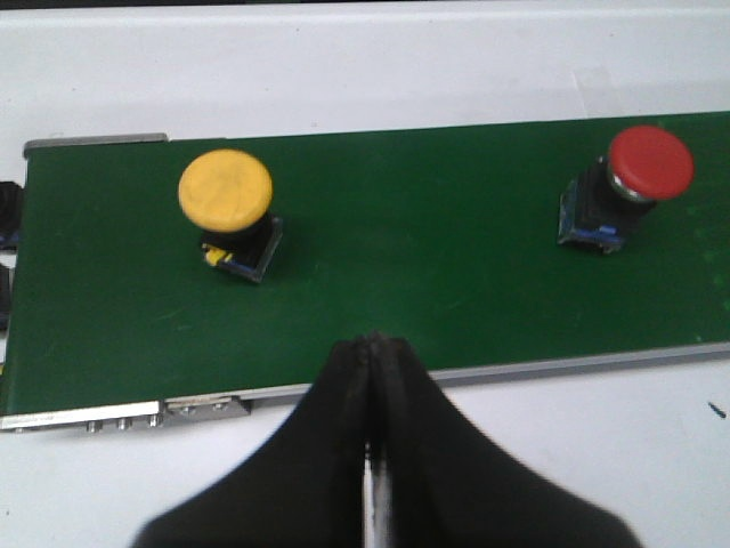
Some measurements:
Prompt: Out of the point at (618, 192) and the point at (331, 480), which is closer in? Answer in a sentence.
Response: Comparing the point at (618, 192) and the point at (331, 480), the smaller distance from the camera belongs to the point at (331, 480).

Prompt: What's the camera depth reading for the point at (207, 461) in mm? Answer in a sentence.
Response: Looking through the camera, the point at (207, 461) is about 324 mm away.

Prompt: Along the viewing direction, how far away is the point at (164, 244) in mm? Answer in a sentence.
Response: The point at (164, 244) appears at a camera distance of 298 mm.

